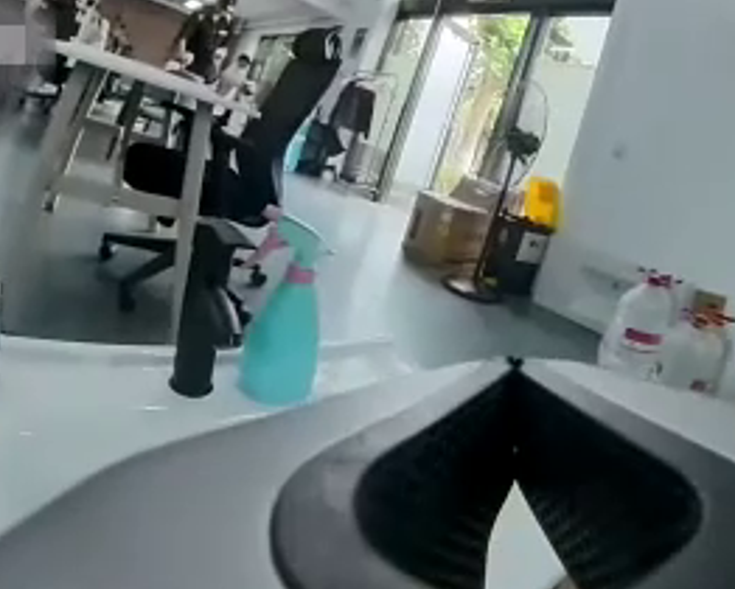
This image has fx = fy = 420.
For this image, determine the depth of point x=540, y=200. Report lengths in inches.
approximately 115.1 in

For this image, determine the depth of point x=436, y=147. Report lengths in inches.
approximately 184.8 in

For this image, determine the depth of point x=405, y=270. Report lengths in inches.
approximately 111.6 in

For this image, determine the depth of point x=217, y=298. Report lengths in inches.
approximately 16.6 in

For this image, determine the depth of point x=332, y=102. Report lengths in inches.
approximately 214.4 in

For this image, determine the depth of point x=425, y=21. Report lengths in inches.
approximately 178.0 in

